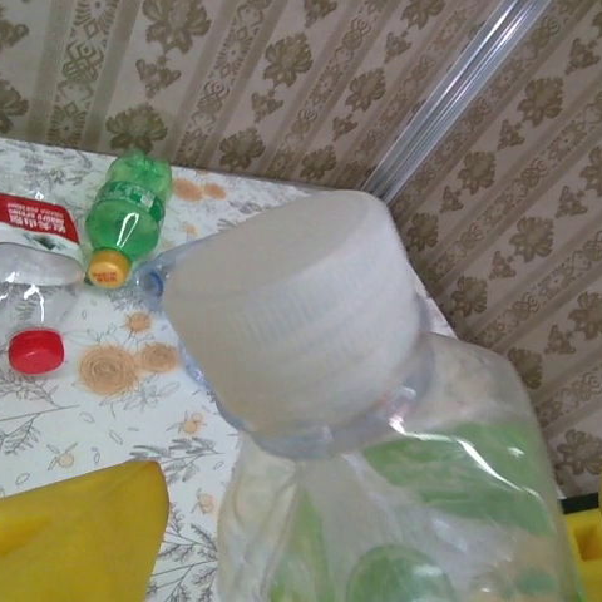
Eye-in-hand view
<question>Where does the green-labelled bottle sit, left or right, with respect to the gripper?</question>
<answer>left</answer>
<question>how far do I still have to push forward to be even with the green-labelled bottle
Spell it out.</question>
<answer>thirteen inches</answer>
